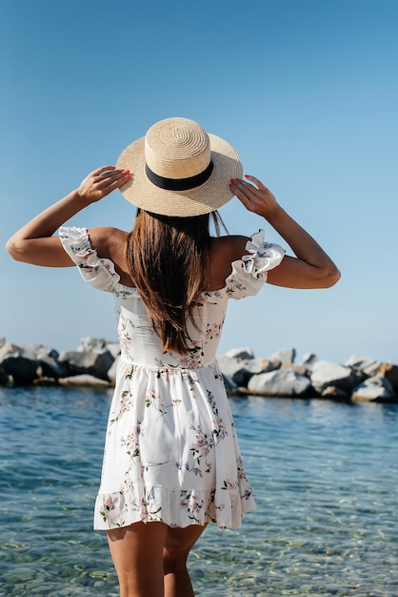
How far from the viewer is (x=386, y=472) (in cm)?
770

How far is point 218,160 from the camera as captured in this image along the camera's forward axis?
239cm

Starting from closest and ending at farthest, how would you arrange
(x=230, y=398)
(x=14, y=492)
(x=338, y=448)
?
(x=14, y=492)
(x=338, y=448)
(x=230, y=398)

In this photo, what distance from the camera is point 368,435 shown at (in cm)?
1047

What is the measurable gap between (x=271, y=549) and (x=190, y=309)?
9.77ft

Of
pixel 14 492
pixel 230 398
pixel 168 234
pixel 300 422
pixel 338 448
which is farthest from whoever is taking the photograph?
pixel 230 398

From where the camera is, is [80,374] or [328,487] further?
[80,374]

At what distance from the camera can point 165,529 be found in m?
2.23

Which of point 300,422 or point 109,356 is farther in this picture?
point 109,356

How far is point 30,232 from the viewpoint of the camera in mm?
2320

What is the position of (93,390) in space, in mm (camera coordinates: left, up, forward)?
(2027, -1770, 13664)

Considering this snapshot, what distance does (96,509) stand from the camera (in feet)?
7.32

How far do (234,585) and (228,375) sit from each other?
10.9 meters

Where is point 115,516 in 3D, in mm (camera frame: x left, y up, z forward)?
(259, -676, 2203)

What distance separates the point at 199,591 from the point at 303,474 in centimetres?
350

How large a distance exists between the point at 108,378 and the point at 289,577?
10.5m

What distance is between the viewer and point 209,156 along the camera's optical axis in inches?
91.7

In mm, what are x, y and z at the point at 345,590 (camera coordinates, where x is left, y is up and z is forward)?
(-835, -1667, 4051)

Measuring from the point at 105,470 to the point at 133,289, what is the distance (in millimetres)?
586

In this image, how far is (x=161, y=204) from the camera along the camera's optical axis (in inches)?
86.1

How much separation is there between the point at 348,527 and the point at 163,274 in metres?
3.84

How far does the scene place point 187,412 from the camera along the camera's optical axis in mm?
2238

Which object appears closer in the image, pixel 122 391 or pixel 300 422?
pixel 122 391
